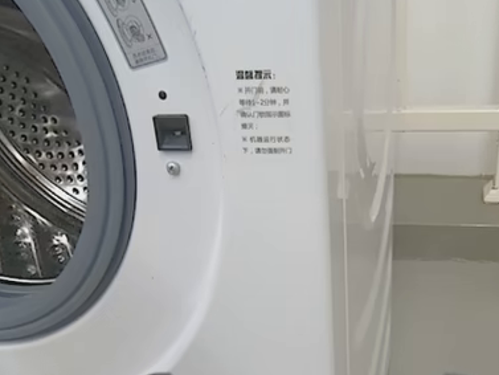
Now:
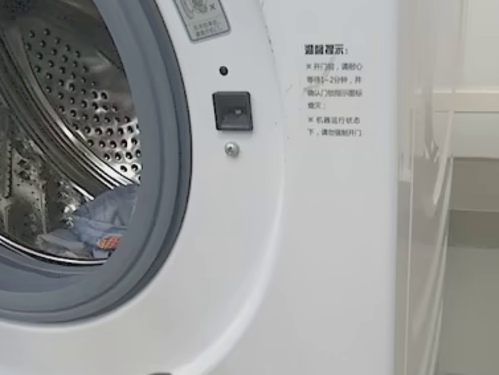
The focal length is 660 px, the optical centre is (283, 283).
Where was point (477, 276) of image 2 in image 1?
[425, 288]
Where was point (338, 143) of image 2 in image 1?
[270, 161]
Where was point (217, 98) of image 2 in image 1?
[158, 121]
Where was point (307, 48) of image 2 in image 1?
[238, 73]
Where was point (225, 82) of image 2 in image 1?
[164, 106]
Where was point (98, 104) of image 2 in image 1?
[48, 128]
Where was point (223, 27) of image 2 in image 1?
[160, 54]
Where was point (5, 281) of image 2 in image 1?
out of view
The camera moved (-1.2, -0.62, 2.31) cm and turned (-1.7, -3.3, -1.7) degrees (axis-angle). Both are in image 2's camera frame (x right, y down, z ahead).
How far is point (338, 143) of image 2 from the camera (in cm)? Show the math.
Same point in image 1: (270, 161)
Lens distortion: small
Without the rotation = (270, 161) rotated by (1.7, 3.3, 1.7) degrees = (312, 141)
Parallax in x = 312 - 338 = -26 px
Pixels from centre = 312 - 283 = 29 px
Depth = (focal length * move right - pixels from centre * move ahead) / parallax = (660 * (-1.2) - 29 * 2.31) / (-26) = (-792 - 66.99) / (-26) = -858.99 / (-26) = 33.0 cm
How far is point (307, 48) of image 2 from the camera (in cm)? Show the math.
Same point in image 1: (238, 73)
Lens distortion: small
Without the rotation = (238, 73) rotated by (1.7, 3.3, 1.7) degrees = (282, 51)
Parallax in x = 282 - 307 = -25 px
Pixels from centre = 282 - 283 = -1 px
Depth = (focal length * move right - pixels from centre * move ahead) / parallax = (660 * (-1.2) - (-1) * 2.31) / (-25) = (-792 - (-2.31)) / (-25) = -789.69 / (-25) = 31.6 cm
